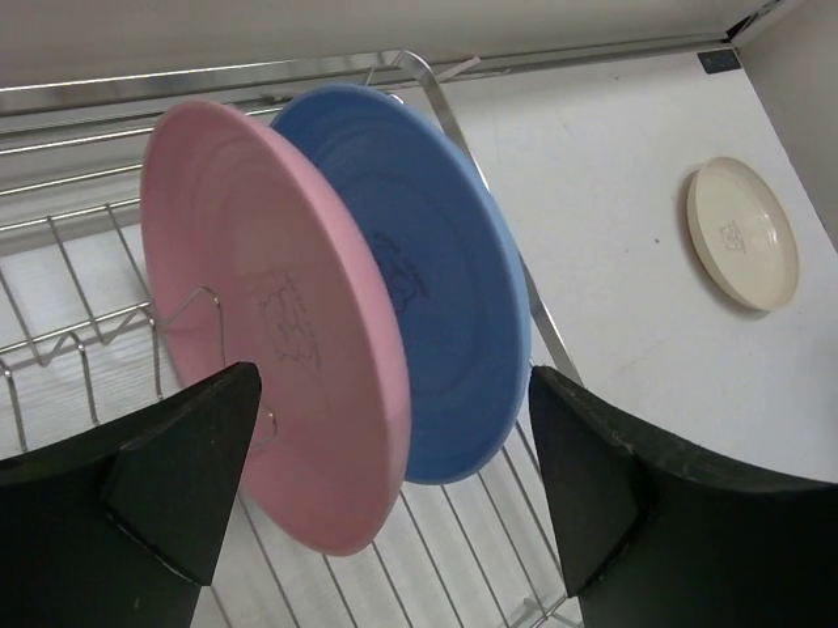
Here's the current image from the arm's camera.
Q: What left-right shift would put the TCP in line with the pink plate at (245, 223)?
(A) left by 0.061m
(B) right by 0.061m
A: A
Q: What left-right shift would put the TCP in line with the dish rack at (464, 555)?
(A) left by 0.045m
(B) right by 0.045m
A: B
Q: What left-right shift would put the TCP in line with the light blue plate at (426, 212)?
A: right by 0.012m
Q: Would the hand remain short of the pink plate at (245, 223) following a 0.035m forward move along its axis?
(A) Yes
(B) No
A: A
